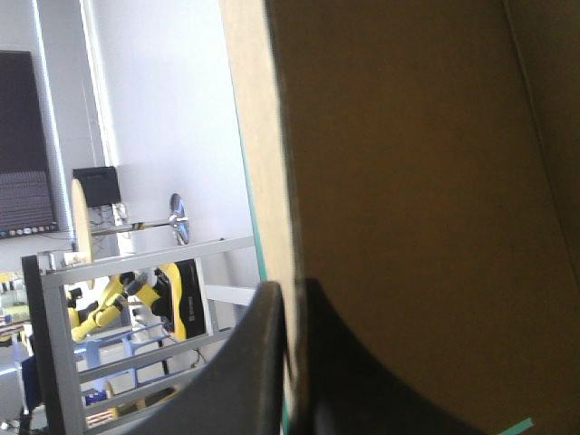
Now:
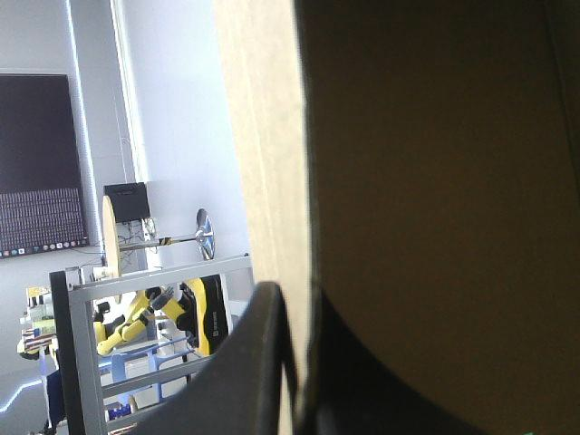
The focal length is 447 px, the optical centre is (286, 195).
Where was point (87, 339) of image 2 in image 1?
[62, 325]
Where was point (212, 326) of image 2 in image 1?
[188, 311]
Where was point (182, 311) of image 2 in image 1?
[157, 296]
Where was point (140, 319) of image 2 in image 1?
[114, 305]
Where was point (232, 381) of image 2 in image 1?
on the gripper
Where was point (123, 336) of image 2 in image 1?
[97, 322]
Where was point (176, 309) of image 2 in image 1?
[151, 294]
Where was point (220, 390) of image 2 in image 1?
on the gripper
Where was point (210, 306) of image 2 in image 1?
[186, 291]
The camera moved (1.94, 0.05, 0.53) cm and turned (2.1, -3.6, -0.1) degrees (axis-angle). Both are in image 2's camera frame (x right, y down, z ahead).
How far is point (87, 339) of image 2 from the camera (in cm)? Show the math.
In image 1: (62, 325)
Lens distortion: small
Without the rotation = (62, 325) rotated by (-2.1, 3.6, 0.1) degrees = (94, 339)
Shift in x = 94 - 87 = 7 px, too small to triangulate
Estimated depth: about 138.9 cm
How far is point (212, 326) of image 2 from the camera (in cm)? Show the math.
In image 1: (188, 311)
Lens distortion: small
Without the rotation = (188, 311) rotated by (-2.1, 3.6, 0.1) degrees = (216, 327)
Shift in x = 216 - 212 = 4 px, too small to triangulate
Estimated depth: about 273.0 cm
